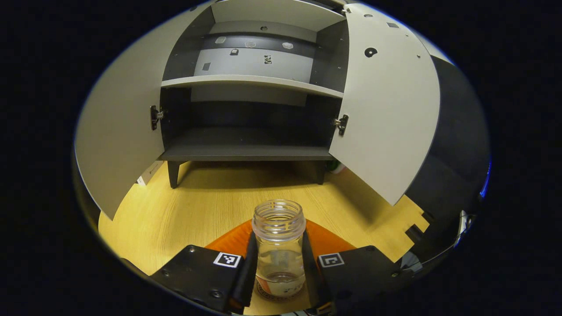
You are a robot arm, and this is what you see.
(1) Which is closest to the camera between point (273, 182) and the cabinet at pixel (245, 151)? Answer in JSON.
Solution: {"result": "cabinet at pixel (245, 151)"}
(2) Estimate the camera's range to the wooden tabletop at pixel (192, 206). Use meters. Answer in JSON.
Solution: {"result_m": 0.268}
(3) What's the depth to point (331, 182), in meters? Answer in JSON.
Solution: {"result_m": 0.429}
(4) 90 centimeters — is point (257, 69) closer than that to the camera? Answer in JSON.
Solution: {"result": true}
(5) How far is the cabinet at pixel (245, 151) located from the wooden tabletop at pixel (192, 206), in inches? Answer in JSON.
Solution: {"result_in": 7.9}
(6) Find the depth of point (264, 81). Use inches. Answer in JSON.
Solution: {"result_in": 9.8}
